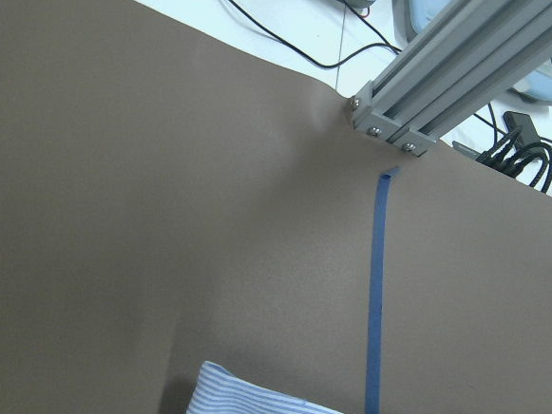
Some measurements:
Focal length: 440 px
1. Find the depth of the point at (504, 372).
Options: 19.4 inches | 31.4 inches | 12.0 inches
12.0 inches
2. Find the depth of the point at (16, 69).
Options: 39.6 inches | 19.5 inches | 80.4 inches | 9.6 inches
9.6 inches
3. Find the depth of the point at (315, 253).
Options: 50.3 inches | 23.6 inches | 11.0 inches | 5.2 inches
11.0 inches
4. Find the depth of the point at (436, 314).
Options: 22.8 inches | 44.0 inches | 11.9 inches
11.9 inches
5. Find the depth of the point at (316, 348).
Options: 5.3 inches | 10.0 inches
10.0 inches
